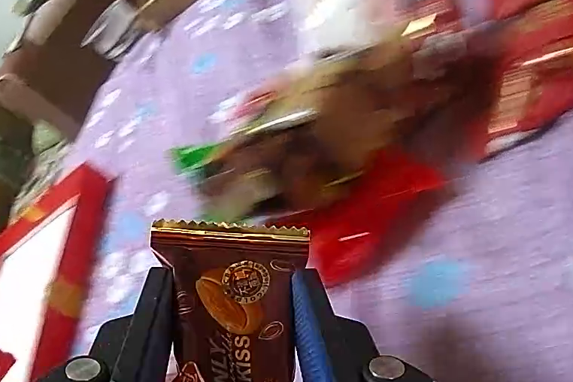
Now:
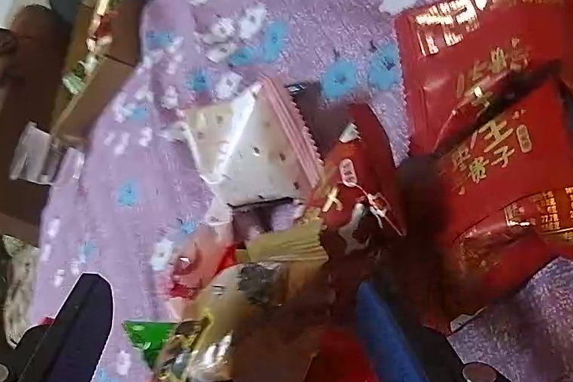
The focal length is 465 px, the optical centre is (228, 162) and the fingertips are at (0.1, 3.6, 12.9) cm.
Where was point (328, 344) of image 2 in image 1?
[383, 154]
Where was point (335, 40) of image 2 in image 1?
out of view
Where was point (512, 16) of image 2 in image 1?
out of view
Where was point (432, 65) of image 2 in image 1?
out of view
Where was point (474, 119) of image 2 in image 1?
out of view
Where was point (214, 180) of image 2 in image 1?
[305, 28]
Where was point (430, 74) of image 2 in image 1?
out of view
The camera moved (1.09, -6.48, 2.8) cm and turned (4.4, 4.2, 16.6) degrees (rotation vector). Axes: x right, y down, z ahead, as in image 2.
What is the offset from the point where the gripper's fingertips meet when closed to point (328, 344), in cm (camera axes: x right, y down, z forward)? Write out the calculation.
Same point in image 1: (383, 154)
Lens distortion: too large to triangulate
Depth ≈ 13.8 cm
Right of the camera ≈ 3.2 cm
Down from the camera ≈ 5.8 cm
From the fingertips = (right, down, depth) − fingertips = (3.2, 5.8, 13.8) − (0.1, 3.6, 12.9) = (3.1, 2.2, 0.9) cm
Between the fingers? no
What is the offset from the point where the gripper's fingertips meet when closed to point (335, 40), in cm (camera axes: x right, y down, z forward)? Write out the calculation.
Same point in image 1: out of view, so can't triangulate
Depth ≈ 21.1 cm
Right of the camera ≈ 5.1 cm
Down from the camera ≈ -5.8 cm
From the fingertips = (right, down, depth) − fingertips = (5.1, -5.8, 21.1) − (0.1, 3.6, 12.9) = (5.0, -9.4, 8.2) cm
Between the fingers? no
